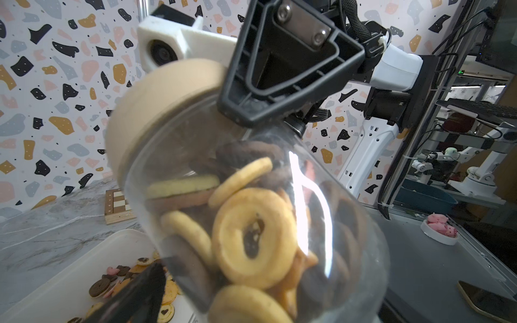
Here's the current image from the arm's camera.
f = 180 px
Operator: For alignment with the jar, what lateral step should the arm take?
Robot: 1.8 centimeters right
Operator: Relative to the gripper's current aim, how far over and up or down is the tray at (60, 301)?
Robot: 32.9 centimeters left, 23.5 centimeters down
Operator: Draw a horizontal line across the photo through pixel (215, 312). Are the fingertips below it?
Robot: no
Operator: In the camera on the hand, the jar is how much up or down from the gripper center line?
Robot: 4.0 centimeters up
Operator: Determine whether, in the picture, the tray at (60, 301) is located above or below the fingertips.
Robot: below
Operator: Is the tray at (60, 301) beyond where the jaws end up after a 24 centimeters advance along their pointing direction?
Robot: no
